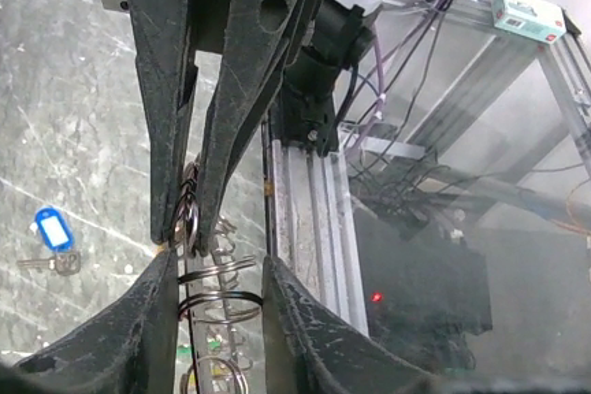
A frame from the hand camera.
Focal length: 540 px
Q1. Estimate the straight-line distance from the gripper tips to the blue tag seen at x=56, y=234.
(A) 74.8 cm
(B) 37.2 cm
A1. B

